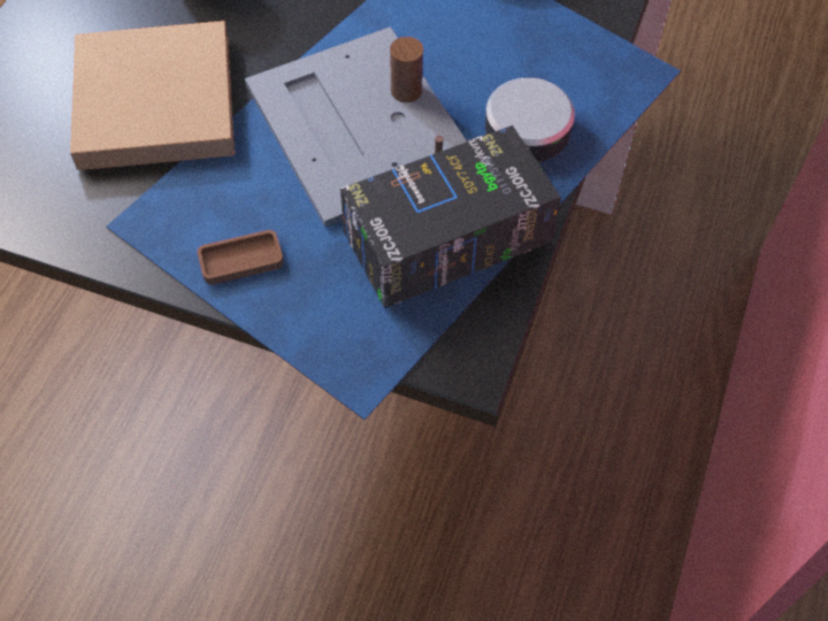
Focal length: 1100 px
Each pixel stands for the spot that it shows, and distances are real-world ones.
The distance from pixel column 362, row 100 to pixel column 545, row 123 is 18.5cm.
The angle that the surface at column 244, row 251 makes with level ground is 0°.
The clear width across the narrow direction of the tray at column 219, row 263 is 3.1cm.
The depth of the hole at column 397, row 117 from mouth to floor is 0.4cm.
